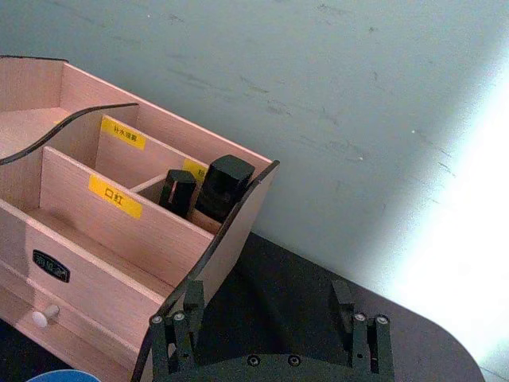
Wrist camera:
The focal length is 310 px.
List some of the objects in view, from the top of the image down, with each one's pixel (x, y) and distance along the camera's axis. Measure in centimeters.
black bottle: [227, 179], 22.7 cm
wooden storage box: [88, 253], 19.1 cm

